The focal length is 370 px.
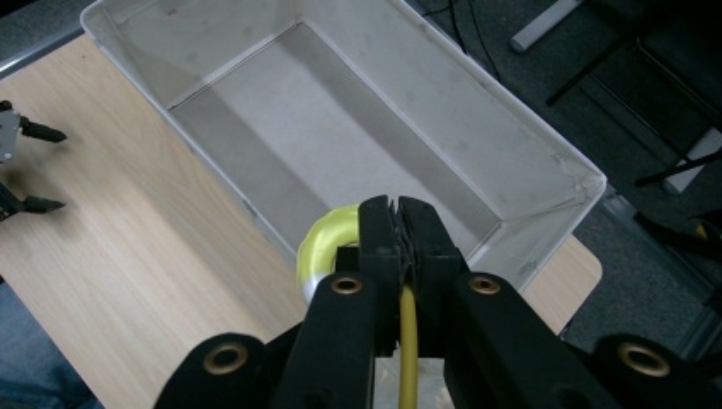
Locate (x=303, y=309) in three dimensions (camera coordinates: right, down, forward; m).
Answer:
(-0.074, 0.138, 0.485)

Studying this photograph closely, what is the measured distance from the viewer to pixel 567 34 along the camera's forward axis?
150.5 cm

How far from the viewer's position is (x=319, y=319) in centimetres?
6.4

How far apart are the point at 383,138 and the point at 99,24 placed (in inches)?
14.31

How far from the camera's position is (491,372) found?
56 millimetres

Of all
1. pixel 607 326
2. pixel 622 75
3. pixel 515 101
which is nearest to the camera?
pixel 515 101

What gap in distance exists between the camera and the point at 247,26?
53.3 centimetres

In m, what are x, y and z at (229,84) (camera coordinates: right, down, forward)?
(-0.197, -0.180, 0.554)

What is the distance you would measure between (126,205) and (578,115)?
1.505m

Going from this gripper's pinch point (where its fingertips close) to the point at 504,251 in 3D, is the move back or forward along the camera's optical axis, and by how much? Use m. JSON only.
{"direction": "forward", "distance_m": 0.339}

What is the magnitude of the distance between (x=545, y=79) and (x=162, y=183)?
143.5 cm

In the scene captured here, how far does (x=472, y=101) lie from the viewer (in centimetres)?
43.9

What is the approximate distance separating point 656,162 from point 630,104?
245 mm

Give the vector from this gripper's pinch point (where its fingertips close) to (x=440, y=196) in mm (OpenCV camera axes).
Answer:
(108, -17, 429)

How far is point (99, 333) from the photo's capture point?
454mm

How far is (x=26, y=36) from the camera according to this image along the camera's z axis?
1304 millimetres

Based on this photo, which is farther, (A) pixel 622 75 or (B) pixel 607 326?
(A) pixel 622 75

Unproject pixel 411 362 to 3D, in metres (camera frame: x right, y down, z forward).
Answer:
(0.010, 0.031, 0.072)

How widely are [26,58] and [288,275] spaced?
1.437 meters

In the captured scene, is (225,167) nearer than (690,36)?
Yes

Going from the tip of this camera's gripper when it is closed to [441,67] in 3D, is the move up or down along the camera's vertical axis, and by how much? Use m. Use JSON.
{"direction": "up", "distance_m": 0.169}

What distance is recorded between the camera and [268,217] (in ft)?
1.663

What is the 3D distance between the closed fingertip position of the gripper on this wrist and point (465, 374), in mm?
51

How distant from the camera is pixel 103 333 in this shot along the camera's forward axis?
1.489 feet

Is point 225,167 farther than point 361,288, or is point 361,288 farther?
point 225,167

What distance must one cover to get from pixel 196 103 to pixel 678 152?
160.4cm

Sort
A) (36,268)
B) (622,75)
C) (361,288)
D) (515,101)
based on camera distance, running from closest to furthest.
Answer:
(361,288) → (515,101) → (36,268) → (622,75)
